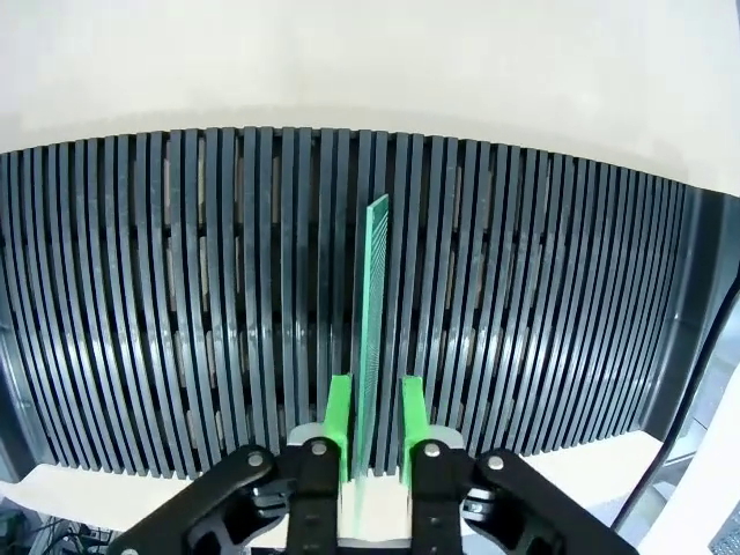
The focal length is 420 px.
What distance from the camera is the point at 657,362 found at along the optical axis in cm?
23.7

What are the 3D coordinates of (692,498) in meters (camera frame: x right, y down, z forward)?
(0.437, 0.285, 0.383)

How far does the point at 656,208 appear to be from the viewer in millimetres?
202

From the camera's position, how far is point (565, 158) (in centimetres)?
18.3

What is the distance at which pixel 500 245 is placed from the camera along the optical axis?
19.3 cm

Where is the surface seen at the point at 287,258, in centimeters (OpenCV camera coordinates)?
(-3.5, -1.3, 17.3)

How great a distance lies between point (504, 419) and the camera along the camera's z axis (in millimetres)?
221

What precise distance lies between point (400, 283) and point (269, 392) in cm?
8.1

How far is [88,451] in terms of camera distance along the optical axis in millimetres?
184

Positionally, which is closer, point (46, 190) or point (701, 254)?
point (46, 190)

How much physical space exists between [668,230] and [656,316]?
0.057 metres

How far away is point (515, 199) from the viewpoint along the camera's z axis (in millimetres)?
183

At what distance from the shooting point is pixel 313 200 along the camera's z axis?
17.2 cm

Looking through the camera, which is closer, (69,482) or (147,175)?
(147,175)

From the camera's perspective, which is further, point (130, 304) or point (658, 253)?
point (658, 253)

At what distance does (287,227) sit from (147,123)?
0.086 metres

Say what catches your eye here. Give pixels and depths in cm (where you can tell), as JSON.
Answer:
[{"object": "BCB", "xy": [378, 279]}, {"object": "slotted rack", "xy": [175, 290], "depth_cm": 17.0}]

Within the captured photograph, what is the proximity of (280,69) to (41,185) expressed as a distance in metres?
0.124
